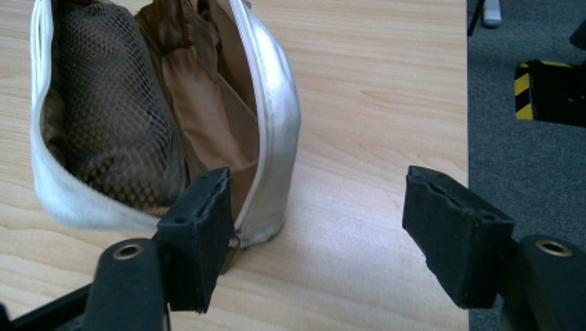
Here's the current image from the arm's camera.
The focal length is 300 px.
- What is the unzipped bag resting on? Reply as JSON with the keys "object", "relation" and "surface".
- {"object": "unzipped bag", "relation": "on", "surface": "light wood-grain table"}
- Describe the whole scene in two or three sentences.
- An open bag with a pale outside, a brown lining and a dark mesh pocket sits on a light wood-grain table. Two black gripper fingers reach in from the bottom of the view. Past the table's edge on the right is a dark bluish-grey floor, with a black item marked with yellow and black stripes.
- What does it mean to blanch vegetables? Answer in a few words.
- Boil briefly, then cool in ice water.
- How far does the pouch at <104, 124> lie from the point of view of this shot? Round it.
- The z-distance from the camera to the pouch at <104, 124> is 16 cm.
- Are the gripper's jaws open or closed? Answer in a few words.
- They are open.
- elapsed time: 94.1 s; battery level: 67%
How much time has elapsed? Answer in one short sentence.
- The elapsed time is 94.1 s.
